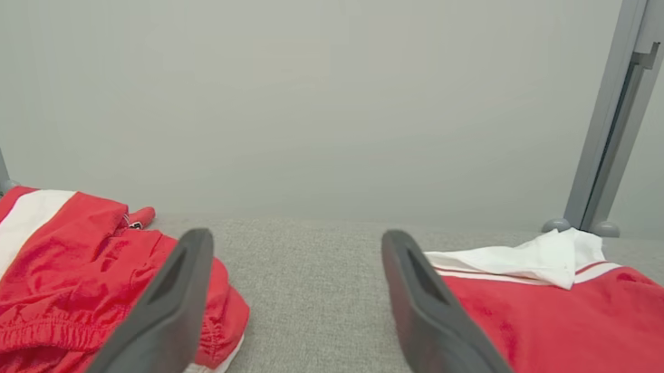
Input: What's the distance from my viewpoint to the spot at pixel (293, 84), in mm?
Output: 662 millimetres
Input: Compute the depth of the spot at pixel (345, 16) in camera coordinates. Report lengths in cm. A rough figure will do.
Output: 62 centimetres
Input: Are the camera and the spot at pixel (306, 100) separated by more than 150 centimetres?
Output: no
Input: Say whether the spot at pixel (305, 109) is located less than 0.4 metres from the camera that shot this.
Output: no
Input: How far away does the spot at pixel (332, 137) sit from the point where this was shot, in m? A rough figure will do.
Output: 0.69 metres
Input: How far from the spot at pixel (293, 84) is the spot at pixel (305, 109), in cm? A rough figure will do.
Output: 4 centimetres
